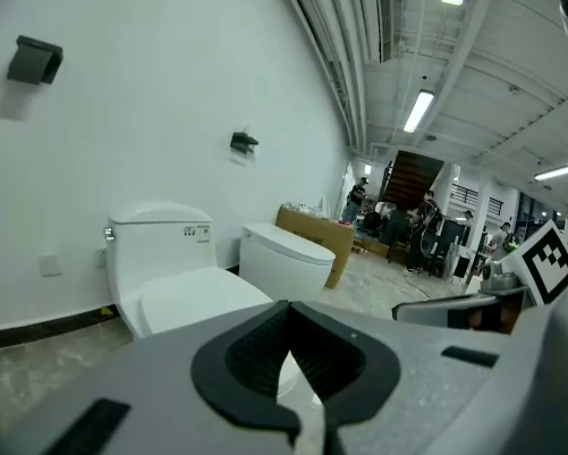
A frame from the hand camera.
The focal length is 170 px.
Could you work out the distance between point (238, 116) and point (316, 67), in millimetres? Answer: roughly 1522 millimeters
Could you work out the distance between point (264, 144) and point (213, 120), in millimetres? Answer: roughly 524 millimeters
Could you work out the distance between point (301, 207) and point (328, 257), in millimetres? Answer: roughly 1015 millimeters
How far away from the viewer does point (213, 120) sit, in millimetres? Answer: roughly 819 millimeters
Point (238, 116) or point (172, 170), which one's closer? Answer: point (172, 170)
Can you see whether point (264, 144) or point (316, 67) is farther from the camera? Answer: point (316, 67)
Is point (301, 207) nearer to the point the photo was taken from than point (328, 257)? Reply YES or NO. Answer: NO
